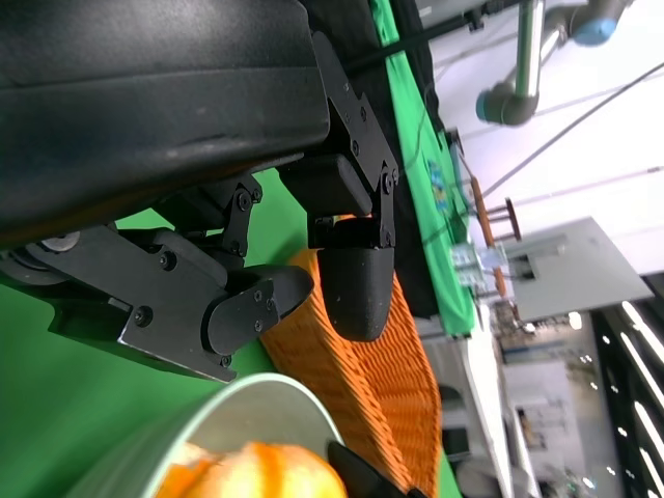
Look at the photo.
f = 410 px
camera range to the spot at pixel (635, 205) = 176.3 centimetres
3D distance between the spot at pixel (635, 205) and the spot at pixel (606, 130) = 36.8 centimetres
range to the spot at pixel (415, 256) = 94.3 centimetres
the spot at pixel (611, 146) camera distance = 168.6 centimetres
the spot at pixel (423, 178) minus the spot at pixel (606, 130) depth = -77.9 centimetres
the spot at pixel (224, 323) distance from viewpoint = 10.1 centimetres
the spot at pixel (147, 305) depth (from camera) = 8.2 centimetres
